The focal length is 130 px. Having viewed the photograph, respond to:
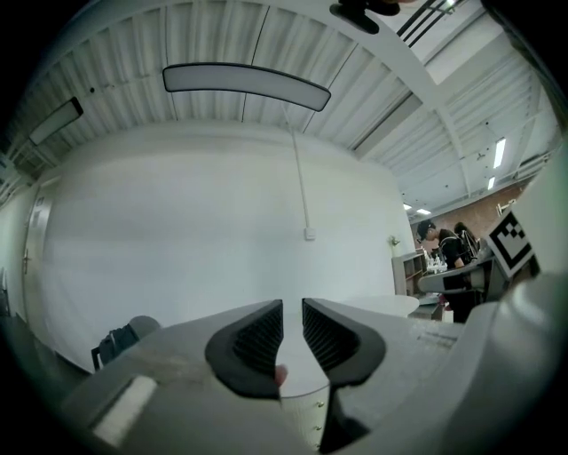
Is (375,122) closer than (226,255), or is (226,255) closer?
(226,255)

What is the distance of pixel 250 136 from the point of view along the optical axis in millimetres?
1116

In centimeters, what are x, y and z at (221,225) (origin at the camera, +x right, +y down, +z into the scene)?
(-43.7, -3.1, 83.1)

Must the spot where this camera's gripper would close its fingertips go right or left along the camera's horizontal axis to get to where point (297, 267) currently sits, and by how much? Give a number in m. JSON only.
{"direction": "right", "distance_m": 0.065}

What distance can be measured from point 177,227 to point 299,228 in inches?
33.96

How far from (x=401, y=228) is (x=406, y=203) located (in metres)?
3.22

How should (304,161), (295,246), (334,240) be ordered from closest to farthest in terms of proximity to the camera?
1. (295,246)
2. (334,240)
3. (304,161)

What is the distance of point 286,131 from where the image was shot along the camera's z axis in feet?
4.26

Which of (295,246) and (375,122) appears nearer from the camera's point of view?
(295,246)

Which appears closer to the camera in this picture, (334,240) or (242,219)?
(242,219)

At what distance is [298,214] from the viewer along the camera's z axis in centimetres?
105.9

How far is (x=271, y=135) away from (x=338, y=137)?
0.89 metres

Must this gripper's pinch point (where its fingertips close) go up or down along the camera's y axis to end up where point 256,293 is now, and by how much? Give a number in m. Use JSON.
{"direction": "down", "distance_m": 0.354}

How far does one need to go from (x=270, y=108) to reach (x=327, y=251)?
58.27 inches

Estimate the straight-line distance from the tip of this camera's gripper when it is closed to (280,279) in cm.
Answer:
81.7

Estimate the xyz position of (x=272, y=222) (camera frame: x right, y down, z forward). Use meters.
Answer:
(-0.112, -0.053, 0.961)

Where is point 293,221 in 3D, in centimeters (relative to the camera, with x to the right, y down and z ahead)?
(4.5, -6.3, 102.6)

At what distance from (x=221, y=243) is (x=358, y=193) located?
149.9 cm

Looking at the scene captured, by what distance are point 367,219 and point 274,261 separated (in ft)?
3.73

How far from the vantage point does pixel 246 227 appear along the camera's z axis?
0.89m

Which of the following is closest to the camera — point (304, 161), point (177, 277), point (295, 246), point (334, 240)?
point (177, 277)

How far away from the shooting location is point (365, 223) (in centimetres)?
133.0

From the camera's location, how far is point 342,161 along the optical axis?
149.3cm

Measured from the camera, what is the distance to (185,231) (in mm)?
737

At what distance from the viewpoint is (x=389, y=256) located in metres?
1.36

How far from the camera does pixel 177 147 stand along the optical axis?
2.748 feet

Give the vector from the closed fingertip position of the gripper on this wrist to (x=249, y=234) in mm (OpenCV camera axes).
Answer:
(-263, -24, 774)
